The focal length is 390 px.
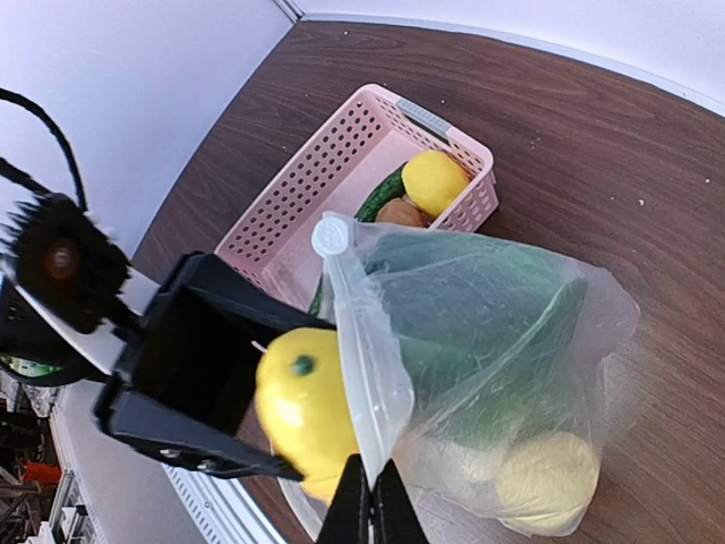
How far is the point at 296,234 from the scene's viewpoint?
0.51 meters

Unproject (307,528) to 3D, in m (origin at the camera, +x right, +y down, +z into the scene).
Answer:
(-0.069, 0.296, 0.367)

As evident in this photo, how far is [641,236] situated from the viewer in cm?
30.6

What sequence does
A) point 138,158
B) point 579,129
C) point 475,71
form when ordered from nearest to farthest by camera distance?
point 579,129 → point 475,71 → point 138,158

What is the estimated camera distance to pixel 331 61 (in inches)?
24.21

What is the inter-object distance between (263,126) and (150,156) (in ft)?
1.01

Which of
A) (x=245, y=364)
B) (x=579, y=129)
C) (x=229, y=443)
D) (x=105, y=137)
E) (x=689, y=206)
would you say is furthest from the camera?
(x=105, y=137)

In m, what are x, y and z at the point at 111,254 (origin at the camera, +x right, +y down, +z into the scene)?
(-0.100, -0.006, 0.127)

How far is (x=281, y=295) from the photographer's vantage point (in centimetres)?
49.0

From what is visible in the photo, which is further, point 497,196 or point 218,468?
point 497,196

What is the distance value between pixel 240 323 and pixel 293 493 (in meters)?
0.32

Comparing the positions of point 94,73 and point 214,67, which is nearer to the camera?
point 94,73

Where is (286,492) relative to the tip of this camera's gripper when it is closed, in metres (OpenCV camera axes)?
(-0.096, 0.203, 0.294)

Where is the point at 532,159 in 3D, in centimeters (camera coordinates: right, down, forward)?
(18.2, -12.1, 38.6)

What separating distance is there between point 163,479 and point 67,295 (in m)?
0.57

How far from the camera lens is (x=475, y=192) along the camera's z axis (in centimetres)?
33.4

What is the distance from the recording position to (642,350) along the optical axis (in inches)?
10.98

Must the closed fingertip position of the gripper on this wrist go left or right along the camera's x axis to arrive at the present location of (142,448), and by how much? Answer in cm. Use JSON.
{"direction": "left", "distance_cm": 8.8}

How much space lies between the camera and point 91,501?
601mm

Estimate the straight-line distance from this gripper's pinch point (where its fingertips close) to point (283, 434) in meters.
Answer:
0.03

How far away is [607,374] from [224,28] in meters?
0.92

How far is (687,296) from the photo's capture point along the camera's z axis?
270mm

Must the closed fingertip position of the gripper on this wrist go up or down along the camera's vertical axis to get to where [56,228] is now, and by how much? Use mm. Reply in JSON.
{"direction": "up", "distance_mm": 69}

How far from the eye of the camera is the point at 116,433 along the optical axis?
11.4 cm

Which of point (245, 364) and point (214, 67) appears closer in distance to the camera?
point (245, 364)

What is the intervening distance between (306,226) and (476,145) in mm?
259

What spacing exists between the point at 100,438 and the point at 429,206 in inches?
31.71
